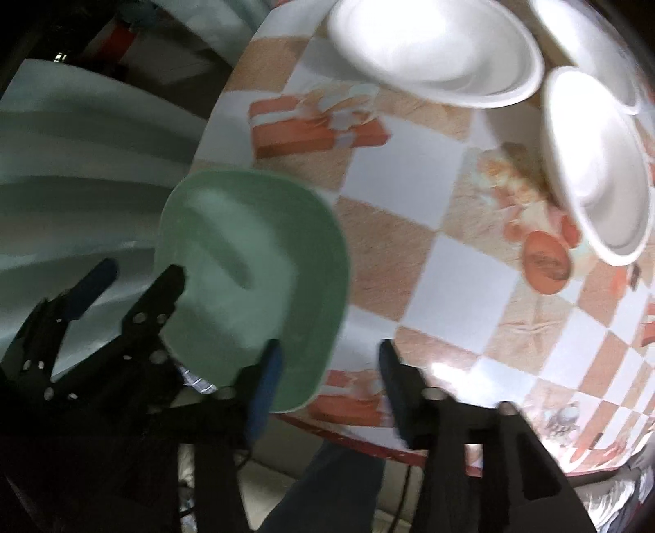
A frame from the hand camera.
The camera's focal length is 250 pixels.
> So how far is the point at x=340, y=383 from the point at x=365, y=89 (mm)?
roughly 189 mm
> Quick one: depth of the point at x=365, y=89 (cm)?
roughly 12.4 cm
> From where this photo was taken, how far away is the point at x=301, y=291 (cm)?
roughly 15.1 cm
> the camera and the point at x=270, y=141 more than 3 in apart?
yes
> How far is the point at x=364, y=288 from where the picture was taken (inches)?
roughly 5.6 in
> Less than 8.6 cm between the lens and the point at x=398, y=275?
no
